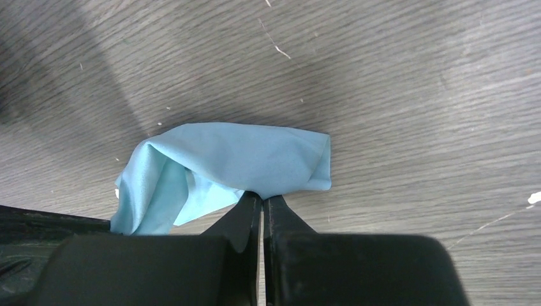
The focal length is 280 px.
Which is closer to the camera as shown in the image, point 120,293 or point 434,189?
point 120,293

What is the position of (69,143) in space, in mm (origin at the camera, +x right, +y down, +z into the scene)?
(-127, -8, 175)

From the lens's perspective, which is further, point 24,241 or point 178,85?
point 178,85

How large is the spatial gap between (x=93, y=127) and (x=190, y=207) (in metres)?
0.08

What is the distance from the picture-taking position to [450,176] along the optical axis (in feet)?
0.40

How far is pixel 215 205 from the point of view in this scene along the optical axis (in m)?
0.16

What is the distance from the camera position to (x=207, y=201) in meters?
0.16

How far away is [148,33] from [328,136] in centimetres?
9.7

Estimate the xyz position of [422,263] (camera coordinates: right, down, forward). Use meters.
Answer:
(0.018, 0.012, 0.031)

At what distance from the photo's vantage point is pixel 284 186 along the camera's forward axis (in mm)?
122

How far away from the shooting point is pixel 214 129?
0.13 metres

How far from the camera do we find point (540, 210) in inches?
4.64

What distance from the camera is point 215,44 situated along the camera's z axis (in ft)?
0.40

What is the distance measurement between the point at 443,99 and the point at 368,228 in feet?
0.24

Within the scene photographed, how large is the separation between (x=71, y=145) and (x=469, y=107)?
216 mm

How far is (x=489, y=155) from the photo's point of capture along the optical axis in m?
0.11

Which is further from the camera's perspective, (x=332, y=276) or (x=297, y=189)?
(x=297, y=189)
